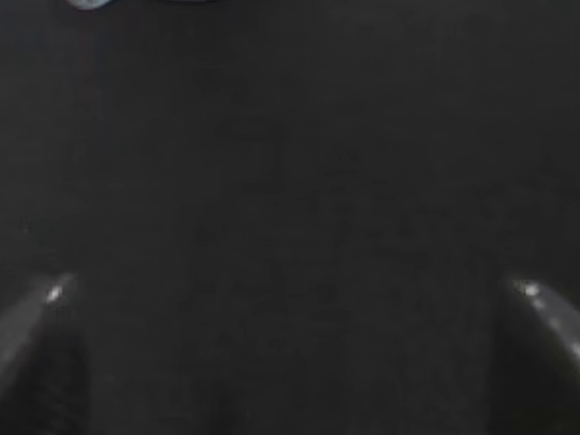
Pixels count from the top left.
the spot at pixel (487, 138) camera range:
366 millimeters
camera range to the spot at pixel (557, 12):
409 millimeters
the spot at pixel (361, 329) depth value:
318 millimeters
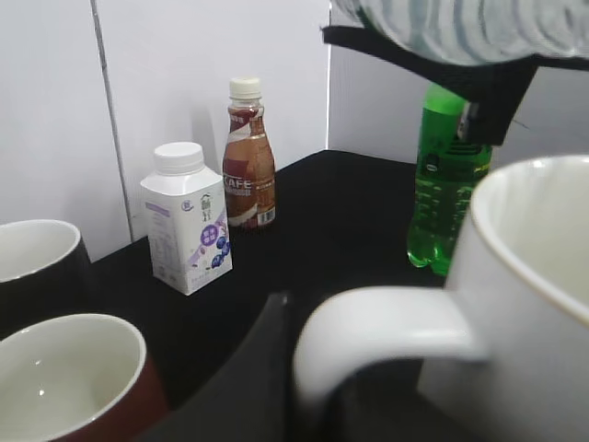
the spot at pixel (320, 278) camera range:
423 millimeters
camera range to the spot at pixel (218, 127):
560 millimeters
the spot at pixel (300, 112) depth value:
712 millimeters
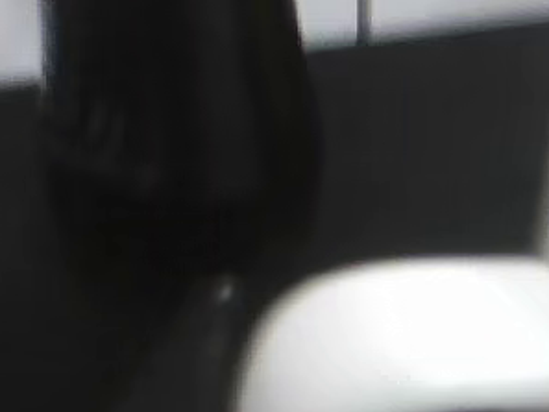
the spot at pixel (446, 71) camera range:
265 millimeters
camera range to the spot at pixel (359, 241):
200 millimeters
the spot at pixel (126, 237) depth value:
190 millimeters
